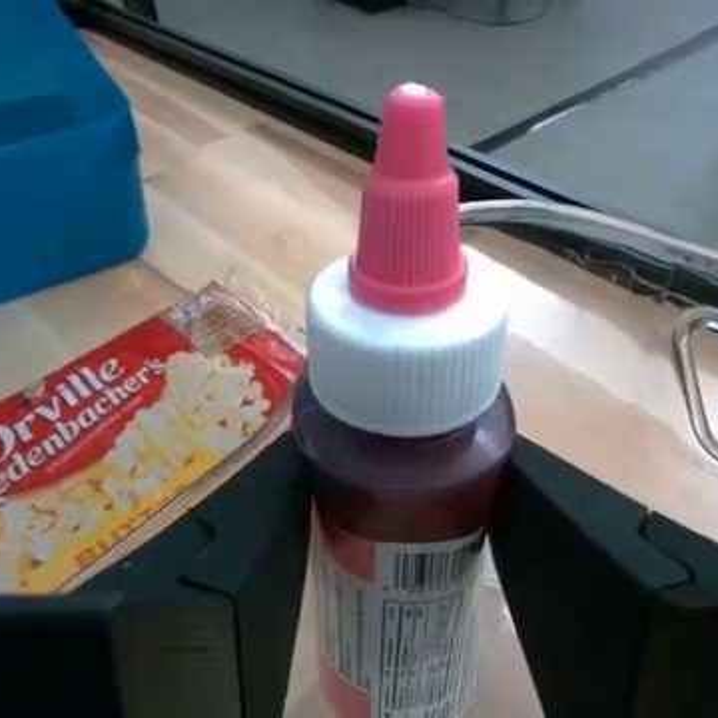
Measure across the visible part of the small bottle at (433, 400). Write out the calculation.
True size ≈ 3.1 cm
Opposite edges: (296, 400), (509, 400)
Apparent size = 509 - 296 = 213 px
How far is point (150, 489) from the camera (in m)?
0.183
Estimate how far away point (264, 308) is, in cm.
26.6
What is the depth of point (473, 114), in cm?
231.0
